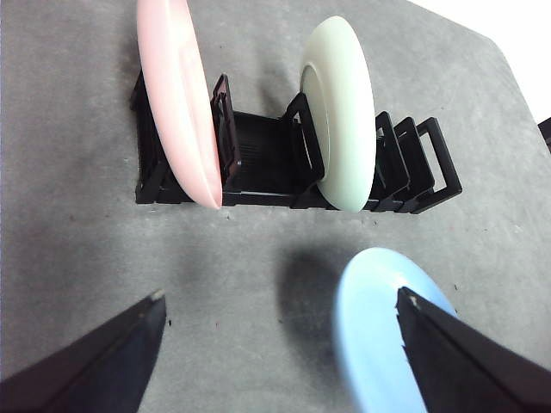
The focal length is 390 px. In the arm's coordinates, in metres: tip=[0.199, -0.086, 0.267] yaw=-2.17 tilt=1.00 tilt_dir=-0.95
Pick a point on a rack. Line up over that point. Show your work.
Rack: at (259, 155)
Spot straight below the gripper: (134, 392)
Offset right in the picture ~ 0.090 m
Offset up in the picture ~ 0.259 m
Picture right, in the arm's axes = (cos(yaw), sin(yaw)) = (cos(-2.17), sin(-2.17)) = (-0.564, -0.826)
Picture up, in the arm's axes = (-sin(yaw), cos(yaw)) = (0.826, -0.564)
Move = offset right * picture right + offset up * picture up = 0.090 * (-0.564, -0.826) + 0.259 * (0.826, -0.564) = (0.163, -0.220) m
Target = tip + move = (0.199, -0.086) + (0.163, -0.220) = (0.362, -0.306) m
Distance to move = sqrt(0.163**2 + (-0.220)**2) = 0.274 m
Lined up before moving (within 0.02 m)? 0.274 >= 0.02, so no
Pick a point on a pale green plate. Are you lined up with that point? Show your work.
Pale green plate: at (344, 113)
Spot straight below the gripper: (134, 392)
Offset right in the picture ~ 0.102 m
Offset up in the picture ~ 0.202 m
Picture right, in the arm's axes = (cos(yaw), sin(yaw)) = (cos(-2.17), sin(-2.17)) = (-0.564, -0.826)
Picture up, in the arm's axes = (-sin(yaw), cos(yaw)) = (0.826, -0.564)
Move = offset right * picture right + offset up * picture up = 0.102 * (-0.564, -0.826) + 0.202 * (0.826, -0.564) = (0.109, -0.198) m
Target = tip + move = (0.199, -0.086) + (0.109, -0.198) = (0.308, -0.284) m
Distance to move = sqrt(0.109**2 + (-0.198)**2) = 0.226 m
Lined up (within 0.02 m)? 0.226 >= 0.02, so no
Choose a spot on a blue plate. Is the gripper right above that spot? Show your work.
Blue plate: at (379, 327)
Spot straight below the gripper: (134, 392)
Offset right in the picture ~ 0.198 m
Offset up in the picture ~ 0.059 m
Picture right, in the arm's axes = (cos(yaw), sin(yaw)) = (cos(-2.17), sin(-2.17)) = (-0.564, -0.826)
Picture up, in the arm's axes = (-sin(yaw), cos(yaw)) = (0.826, -0.564)
Move = offset right * picture right + offset up * picture up = 0.198 * (-0.564, -0.826) + 0.059 * (0.826, -0.564) = (-0.063, -0.197) m
Target = tip + move = (0.199, -0.086) + (-0.063, -0.197) = (0.136, -0.283) m
Distance to move = sqrt((-0.063)**2 + (-0.197)**2) = 0.207 m
Lined up (within 0.02 m)? 0.207 >= 0.02, so no
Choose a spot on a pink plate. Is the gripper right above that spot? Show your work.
Pink plate: at (176, 95)
Spot straight below the gripper: (134, 392)
Offset right in the picture ~ -0.034 m, after correcting for the viewing angle (in raw pixels, the point is right of the landing spot)
Offset up in the picture ~ 0.152 m
Picture right, in the arm's axes = (cos(yaw), sin(yaw)) = (cos(-2.17), sin(-2.17)) = (-0.564, -0.826)
Picture up, in the arm's axes = (-sin(yaw), cos(yaw)) = (0.826, -0.564)
Move = offset right * picture right + offset up * picture up = -0.034 * (-0.564, -0.826) + 0.152 * (0.826, -0.564) = (0.145, -0.058) m
Target = tip + move = (0.199, -0.086) + (0.145, -0.058) = (0.344, -0.144) m
Distance to move = sqrt(0.145**2 + (-0.058)**2) = 0.156 m
Lined up (within 0.02 m)? 0.156 >= 0.02, so no
